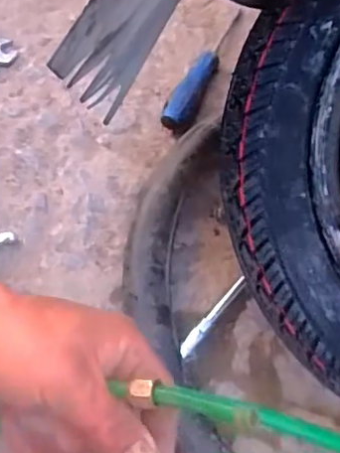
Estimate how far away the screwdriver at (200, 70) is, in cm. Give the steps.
Edge pixels: (238, 11), (176, 135)
Actual size across the view ≈ 14.6 cm
Apparent size = √((238 − 176)² + (135 − 11)²) = 139 px
Focal length ≈ 580 px
Distance = focal length × actual size ÷ apparent size = 580 × 14.6 ÷ 139 = 60.9 cm
